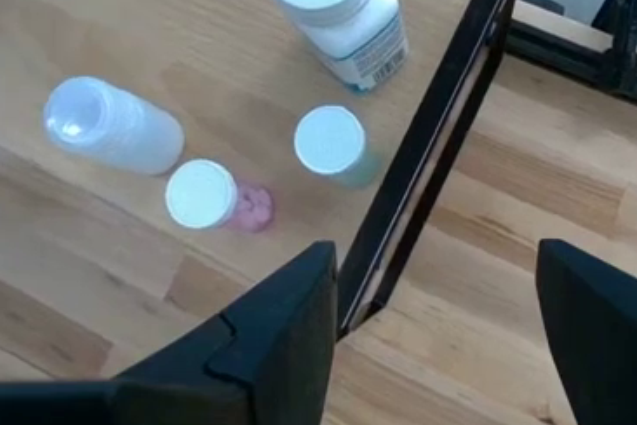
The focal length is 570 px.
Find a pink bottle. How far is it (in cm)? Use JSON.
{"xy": [213, 201], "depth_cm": 21.4}
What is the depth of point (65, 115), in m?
0.224
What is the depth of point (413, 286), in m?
0.410
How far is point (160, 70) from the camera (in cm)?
29.3
